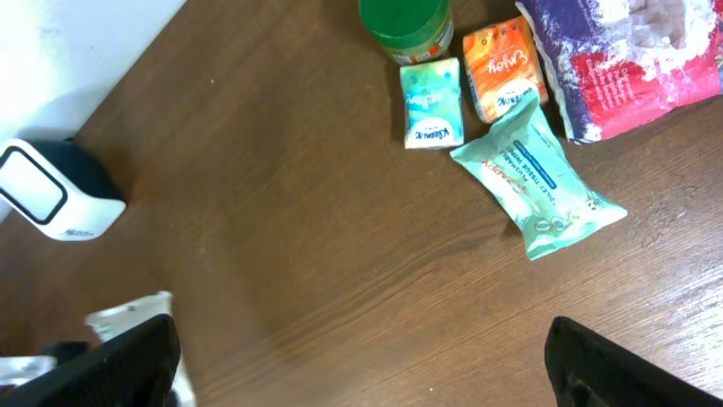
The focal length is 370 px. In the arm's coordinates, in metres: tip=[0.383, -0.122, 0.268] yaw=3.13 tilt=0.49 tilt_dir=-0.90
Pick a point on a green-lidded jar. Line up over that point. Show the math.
Green-lidded jar: at (410, 24)
Spot straight below the gripper: (450, 224)
Offset right in the picture ≈ -0.024 m
Offset up in the picture ≈ 0.157 m
Picture right, in the arm's axes = (cos(yaw), sin(yaw)) = (cos(3.13), sin(3.13)) = (-1.000, 0.012)
Picture up, in the arm's axes = (-sin(yaw), cos(yaw)) = (-0.012, -1.000)
Move = offset right × picture right + offset up × picture up = -0.024 × (-1.000, 0.012) + 0.157 × (-0.012, -1.000) = (0.022, -0.157) m
Target = tip + move = (0.383, -0.122) + (0.022, -0.157) = (0.405, -0.279) m
Distance to move = √(0.022² + (-0.157)²) = 0.159 m
Lined up before moving (within 0.02 m)? 0.159 ≥ 0.02, so no
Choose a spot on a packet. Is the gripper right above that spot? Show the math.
Packet: at (558, 210)
Spot straight below the gripper: (450, 224)
Offset right in the picture ≈ 0.087 m
Offset up in the picture ≈ 0.019 m
Picture right, in the arm's axes = (cos(yaw), sin(yaw)) = (cos(3.13), sin(3.13)) = (-1.000, 0.012)
Picture up, in the arm's axes = (-sin(yaw), cos(yaw)) = (-0.012, -1.000)
Move = offset right × picture right + offset up × picture up = 0.087 × (-1.000, 0.012) + 0.019 × (-0.012, -1.000) = (-0.087, -0.018) m
Target = tip + move = (0.383, -0.122) + (-0.087, -0.018) = (0.296, -0.140) m
Distance to move = √((-0.087)² + (-0.018)²) = 0.089 m
Lined up (within 0.02 m)? 0.089 ≥ 0.02, so no
